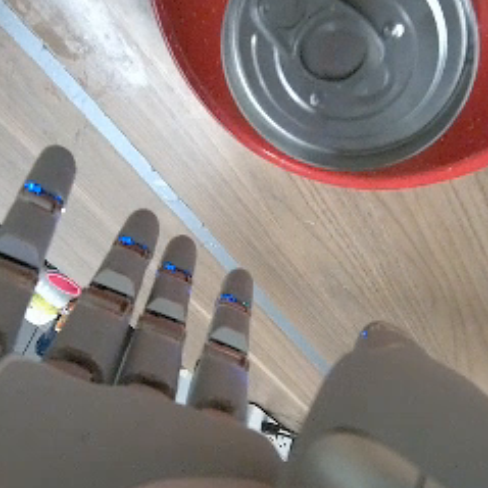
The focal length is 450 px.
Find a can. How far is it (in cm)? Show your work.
Pixel: (352, 17)
Edges: (223, 43), (476, 43)
Size in the image = 476 − 223 = 253 px
Actual size ≈ 6.6 cm
Distance from the camera = focal length × actual size ÷ size in the image = 450 × 6.6 ÷ 253 = 11.7 cm
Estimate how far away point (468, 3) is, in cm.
10.6
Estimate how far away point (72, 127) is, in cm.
34.2
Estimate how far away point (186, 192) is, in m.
0.36
